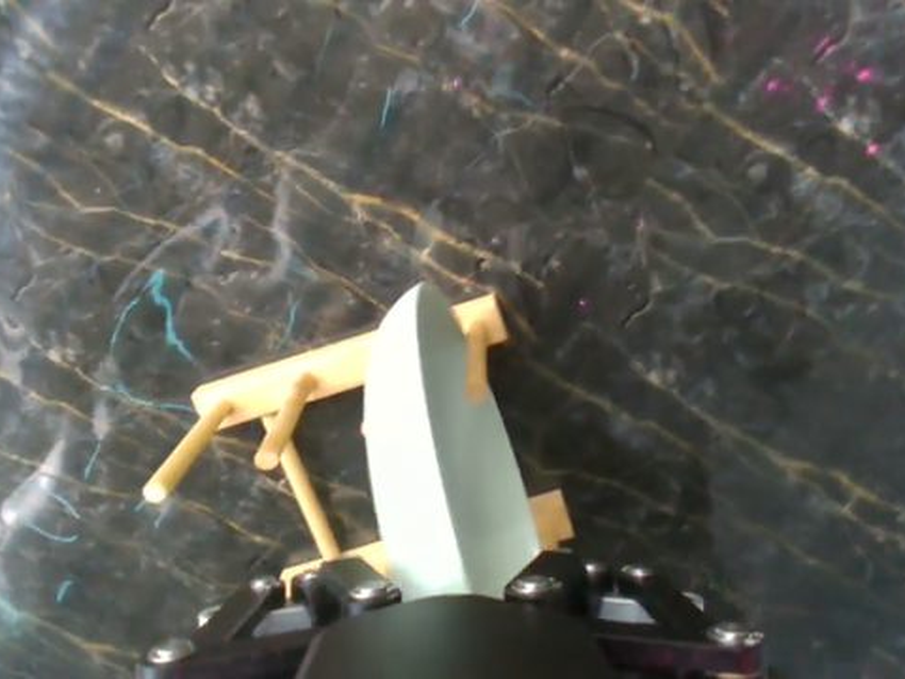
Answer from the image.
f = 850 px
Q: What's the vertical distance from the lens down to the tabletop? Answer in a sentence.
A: It's 39.3 cm up.
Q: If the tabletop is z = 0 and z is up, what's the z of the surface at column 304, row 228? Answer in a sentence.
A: It's 0.0 cm up.
